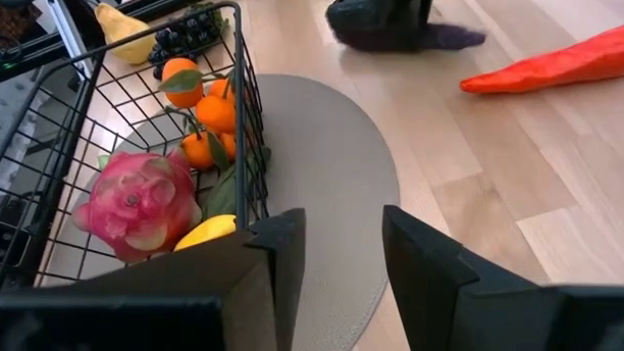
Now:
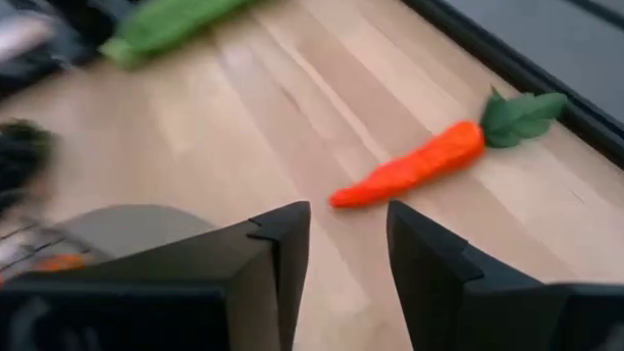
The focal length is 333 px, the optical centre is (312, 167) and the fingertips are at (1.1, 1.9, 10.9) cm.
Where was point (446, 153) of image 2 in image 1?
[596, 54]
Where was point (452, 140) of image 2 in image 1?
[608, 42]
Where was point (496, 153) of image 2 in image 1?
out of view
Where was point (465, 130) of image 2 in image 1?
out of view
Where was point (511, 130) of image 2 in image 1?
out of view
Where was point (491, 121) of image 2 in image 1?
out of view
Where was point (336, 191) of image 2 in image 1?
[469, 79]
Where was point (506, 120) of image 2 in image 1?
out of view
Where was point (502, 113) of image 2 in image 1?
out of view
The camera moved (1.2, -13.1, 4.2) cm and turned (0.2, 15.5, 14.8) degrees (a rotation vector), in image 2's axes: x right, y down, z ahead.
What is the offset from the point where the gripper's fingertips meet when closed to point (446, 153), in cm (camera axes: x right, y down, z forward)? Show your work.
Match in image 1: (596, 54)
Lens distortion: small
Corrected for the turn = (596, 54) rotated by (-0.2, -15.5, -14.8) degrees = (437, 24)
Parallax in y = 24 − 153 = -129 px
Pixels from centre = 24 − 167 = -143 px
Depth = (focal length × move down − pixels from centre × move ahead) / parallax = (333 × (-13.1) − (-143) × 4.2) / (-129) = (-4362.3 − (-600.6)) / (-129) = -3761.7 / (-129) = 29.2 cm
Right of the camera = (x − centre x) × depth / focal length = (446 − 312) × 29.2 / 333 = 11.8 cm
Down from the camera = (y − centre y) × depth / focal length = (153 − 167) × 29.2 / 333 = -1.2 cm
Offset = (right, down, depth) − fingertips = (11.8, -1.2, 29.2) − (1.1, 1.9, 10.9) = (10.7, -3.1, 18.3) cm
Would the fingertips close on that exact spot? no
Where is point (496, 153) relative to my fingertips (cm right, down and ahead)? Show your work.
Match in image 1: out of view, so can't triangulate
Depth ≈ 30.8 cm
Right of the camera ≈ 17.2 cm
Down from the camera ≈ -1.3 cm
Offset = (right, down, depth) − fingertips = (17.2, -1.3, 30.8) − (1.1, 1.9, 10.9) = (16.1, -3.2, 19.9) cm
Would the fingertips close on that exact spot? no
